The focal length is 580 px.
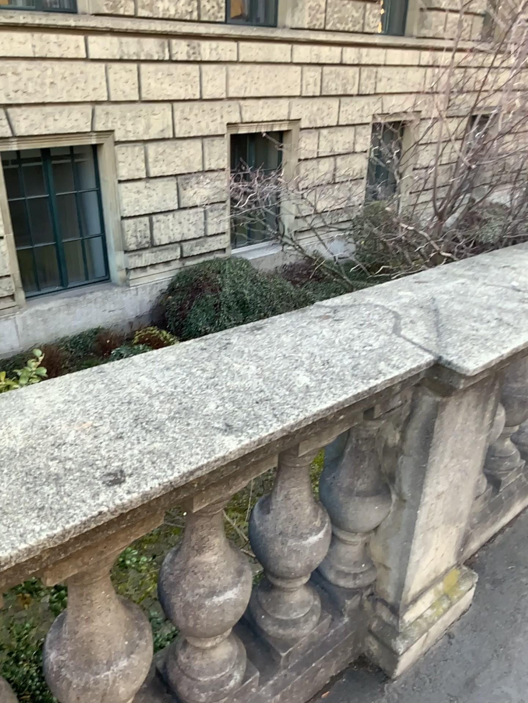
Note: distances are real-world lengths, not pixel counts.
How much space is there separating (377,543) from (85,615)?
34.4 inches

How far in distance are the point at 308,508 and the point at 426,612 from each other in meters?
0.71

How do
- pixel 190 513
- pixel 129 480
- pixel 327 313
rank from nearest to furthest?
pixel 129 480 → pixel 190 513 → pixel 327 313

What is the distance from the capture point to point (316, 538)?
1.35 meters

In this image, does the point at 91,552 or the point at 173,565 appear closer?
the point at 91,552

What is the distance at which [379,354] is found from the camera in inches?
44.6

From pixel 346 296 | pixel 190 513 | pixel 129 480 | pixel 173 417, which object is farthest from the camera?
pixel 346 296

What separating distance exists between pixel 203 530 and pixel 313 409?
1.29 ft

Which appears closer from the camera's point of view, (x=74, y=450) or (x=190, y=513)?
(x=74, y=450)

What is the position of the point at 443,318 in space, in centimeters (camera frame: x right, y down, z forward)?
(41, -6, 132)

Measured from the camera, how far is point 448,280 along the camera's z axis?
159 centimetres

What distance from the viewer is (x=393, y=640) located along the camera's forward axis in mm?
1664

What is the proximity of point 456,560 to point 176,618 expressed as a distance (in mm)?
1121

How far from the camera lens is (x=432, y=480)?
57.5 inches

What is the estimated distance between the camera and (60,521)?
2.23 feet

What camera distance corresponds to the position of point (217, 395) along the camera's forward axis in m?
0.94

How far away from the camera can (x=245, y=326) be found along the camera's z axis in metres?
1.19

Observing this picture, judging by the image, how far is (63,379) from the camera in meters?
0.99

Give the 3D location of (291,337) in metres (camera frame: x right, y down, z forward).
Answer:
(0.06, -0.01, 1.16)

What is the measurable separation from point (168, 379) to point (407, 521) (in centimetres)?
88

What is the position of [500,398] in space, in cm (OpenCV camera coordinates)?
(65, 15, 158)

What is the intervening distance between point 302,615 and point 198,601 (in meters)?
0.43
